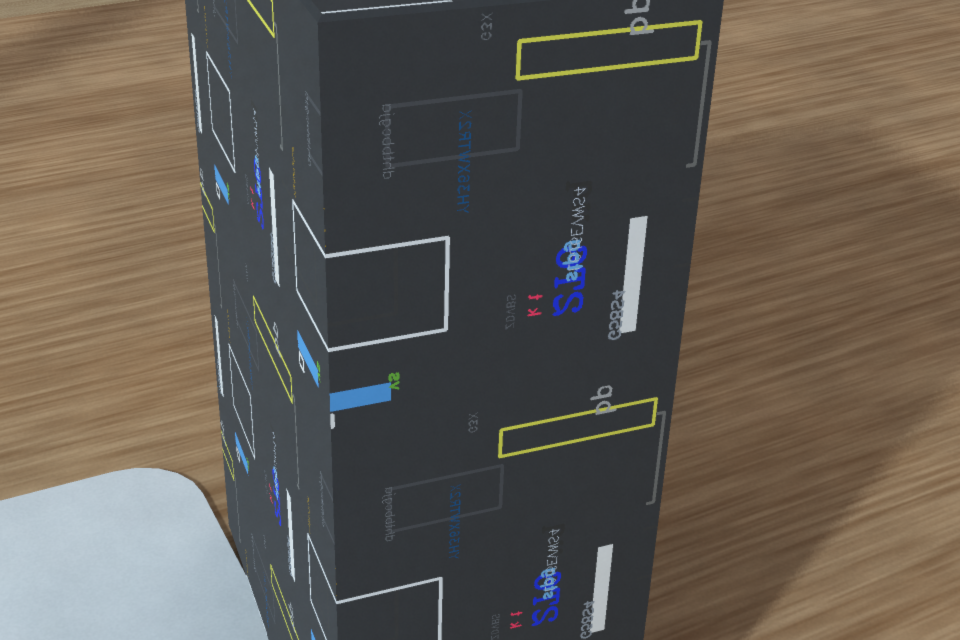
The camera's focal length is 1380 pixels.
> Report the point-to-point distance between point (x=890, y=189) and point (x=248, y=470). [cm] Tell me briefly.
My estimate is 30.3 cm.
> Distance between point (x=567, y=11) and point (x=474, y=611) please
[cm] Tell me briefly.
10.2 cm
> How far is point (x=890, y=189) from where the picture was taken, in cm? Tell me briefly.
It's roughly 50.0 cm from the lens.
> What depth does the camera see point (x=824, y=503) at, in cm? Tell me briefly.
I'd say 34.4 cm.
